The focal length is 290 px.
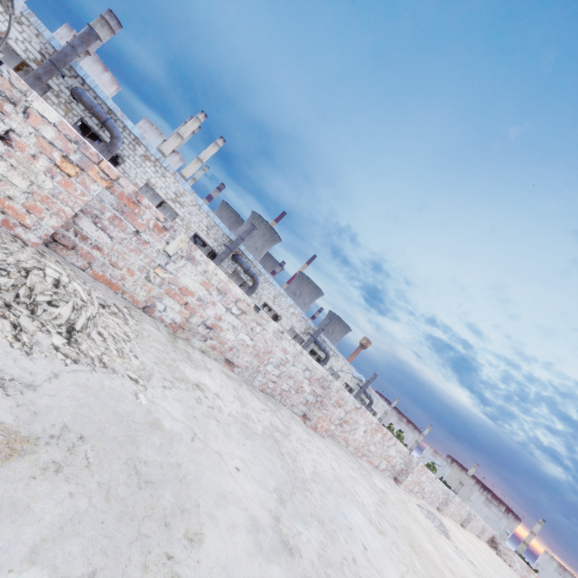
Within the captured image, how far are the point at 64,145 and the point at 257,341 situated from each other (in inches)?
101

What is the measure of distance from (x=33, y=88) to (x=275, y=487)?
20966 millimetres

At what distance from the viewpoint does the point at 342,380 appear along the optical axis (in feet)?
122

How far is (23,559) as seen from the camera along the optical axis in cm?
71

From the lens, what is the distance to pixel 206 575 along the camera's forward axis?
106 cm

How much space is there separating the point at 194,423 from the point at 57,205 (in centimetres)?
179

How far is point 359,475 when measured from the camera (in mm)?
4574

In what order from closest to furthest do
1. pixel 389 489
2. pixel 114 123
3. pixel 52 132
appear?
1. pixel 52 132
2. pixel 389 489
3. pixel 114 123

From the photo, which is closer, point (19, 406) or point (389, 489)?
point (19, 406)

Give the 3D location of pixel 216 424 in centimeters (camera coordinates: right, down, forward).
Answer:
(-53, 98, 209)

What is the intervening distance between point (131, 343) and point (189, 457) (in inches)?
37.2

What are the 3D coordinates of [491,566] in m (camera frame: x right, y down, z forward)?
(6.39, 8.75, 9.11)

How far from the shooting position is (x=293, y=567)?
149cm

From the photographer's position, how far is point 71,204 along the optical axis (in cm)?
207

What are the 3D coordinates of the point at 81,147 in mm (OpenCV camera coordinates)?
(-1425, -972, 1987)

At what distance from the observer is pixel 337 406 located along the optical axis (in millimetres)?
4551

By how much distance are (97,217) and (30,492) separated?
6.77ft

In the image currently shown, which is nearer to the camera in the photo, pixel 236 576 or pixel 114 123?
pixel 236 576

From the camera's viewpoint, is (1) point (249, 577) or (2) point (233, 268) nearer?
(1) point (249, 577)

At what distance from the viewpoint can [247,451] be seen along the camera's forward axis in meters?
2.15

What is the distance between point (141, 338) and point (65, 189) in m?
1.19

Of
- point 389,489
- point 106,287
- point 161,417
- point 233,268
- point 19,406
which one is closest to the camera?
point 19,406

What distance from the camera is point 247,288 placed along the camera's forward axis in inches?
1815
